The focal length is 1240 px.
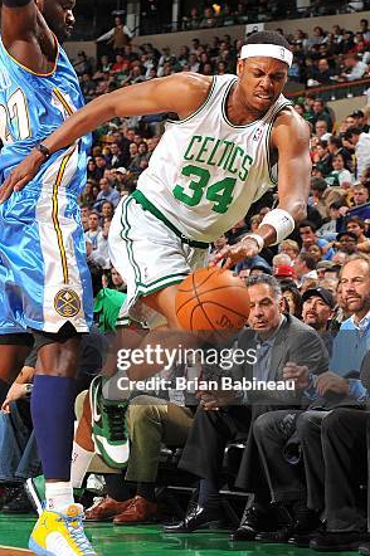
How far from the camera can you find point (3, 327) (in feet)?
15.5

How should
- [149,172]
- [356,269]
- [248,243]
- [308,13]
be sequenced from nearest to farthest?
[248,243], [149,172], [356,269], [308,13]

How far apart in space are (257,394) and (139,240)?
165 centimetres

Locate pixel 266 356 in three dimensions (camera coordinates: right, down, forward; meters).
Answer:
(0.41, 0.40, 6.29)

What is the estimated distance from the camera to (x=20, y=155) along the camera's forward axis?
15.8 feet

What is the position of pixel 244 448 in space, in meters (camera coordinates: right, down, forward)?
(0.31, 0.87, 6.39)

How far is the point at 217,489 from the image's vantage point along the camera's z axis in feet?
21.5

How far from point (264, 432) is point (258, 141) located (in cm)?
178

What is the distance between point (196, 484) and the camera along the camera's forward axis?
687 centimetres

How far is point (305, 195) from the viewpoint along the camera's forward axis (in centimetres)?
470

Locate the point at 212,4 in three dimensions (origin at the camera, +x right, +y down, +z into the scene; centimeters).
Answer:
(71, -713, 3206)

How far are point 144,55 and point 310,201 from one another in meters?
15.4

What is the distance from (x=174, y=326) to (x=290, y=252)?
19.7 ft

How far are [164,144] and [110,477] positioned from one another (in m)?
2.73

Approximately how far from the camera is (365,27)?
24.0 m

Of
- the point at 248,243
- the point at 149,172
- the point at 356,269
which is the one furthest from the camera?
the point at 356,269

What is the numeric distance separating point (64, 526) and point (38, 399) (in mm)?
469

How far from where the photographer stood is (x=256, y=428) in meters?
6.16

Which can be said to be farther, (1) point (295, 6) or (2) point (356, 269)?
(1) point (295, 6)

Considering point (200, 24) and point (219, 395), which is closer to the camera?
point (219, 395)

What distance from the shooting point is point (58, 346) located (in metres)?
4.55

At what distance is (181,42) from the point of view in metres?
29.9

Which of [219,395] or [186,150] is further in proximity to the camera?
[219,395]
